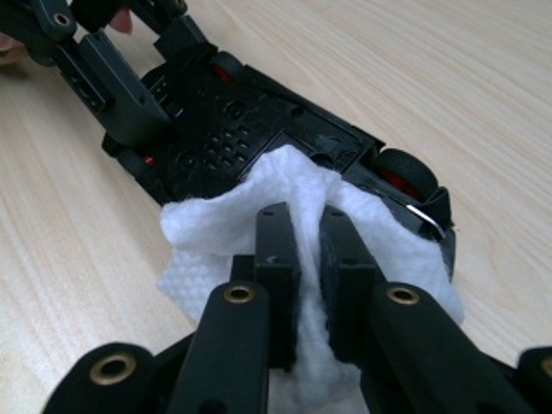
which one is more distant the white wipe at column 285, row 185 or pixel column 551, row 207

Pixel column 551, row 207

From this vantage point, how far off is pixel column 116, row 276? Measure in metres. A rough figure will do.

0.14 m

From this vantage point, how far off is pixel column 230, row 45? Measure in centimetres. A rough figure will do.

25 cm

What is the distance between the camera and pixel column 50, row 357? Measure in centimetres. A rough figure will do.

13 cm

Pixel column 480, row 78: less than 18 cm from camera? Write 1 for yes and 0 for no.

0

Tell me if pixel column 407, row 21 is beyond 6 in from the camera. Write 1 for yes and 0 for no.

1

